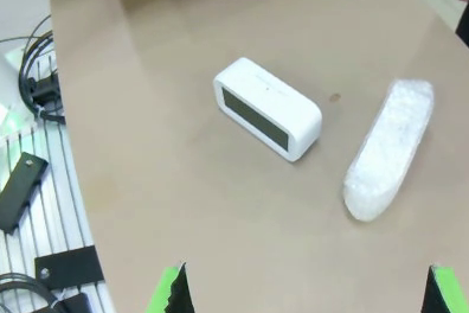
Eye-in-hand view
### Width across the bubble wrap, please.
54 mm

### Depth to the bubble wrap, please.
432 mm

